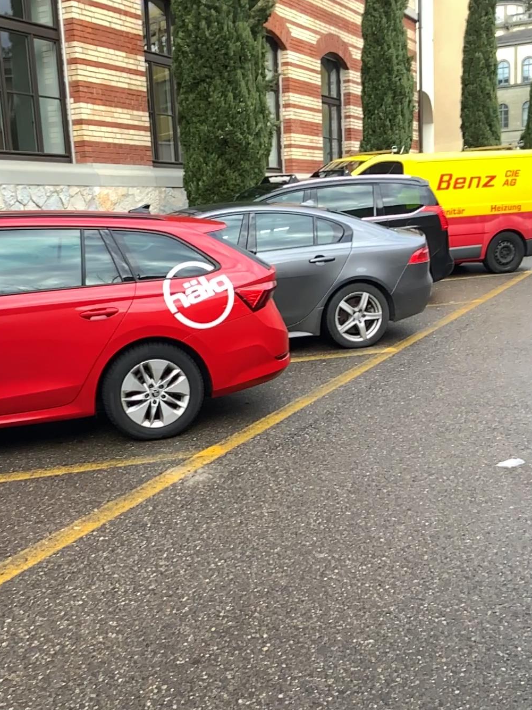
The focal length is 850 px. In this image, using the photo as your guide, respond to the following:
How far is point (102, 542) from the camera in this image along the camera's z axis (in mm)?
3803

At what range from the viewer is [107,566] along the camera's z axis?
11.7 feet

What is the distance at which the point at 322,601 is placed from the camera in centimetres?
317

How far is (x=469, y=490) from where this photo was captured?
4.24m

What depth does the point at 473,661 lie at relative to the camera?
2.73 m

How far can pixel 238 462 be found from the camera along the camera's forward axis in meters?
4.83

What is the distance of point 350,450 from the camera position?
495 cm

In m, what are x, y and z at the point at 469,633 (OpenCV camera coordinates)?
(0.71, 0.97, 2.90)

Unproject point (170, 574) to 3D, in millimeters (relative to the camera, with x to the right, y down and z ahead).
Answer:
(-393, 905, 3467)

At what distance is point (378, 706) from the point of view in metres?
2.52

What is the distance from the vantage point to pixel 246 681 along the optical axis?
8.75 feet
